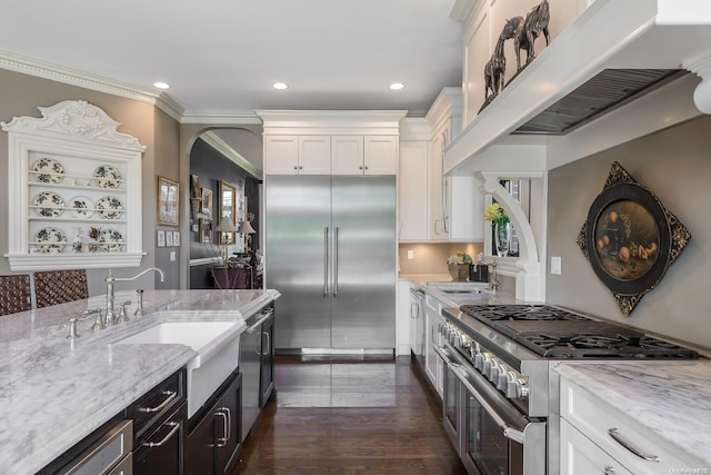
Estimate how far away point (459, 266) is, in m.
4.059
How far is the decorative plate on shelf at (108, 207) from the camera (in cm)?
405.5
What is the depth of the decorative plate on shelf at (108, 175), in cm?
404.7
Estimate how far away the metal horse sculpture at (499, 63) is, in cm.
197.1
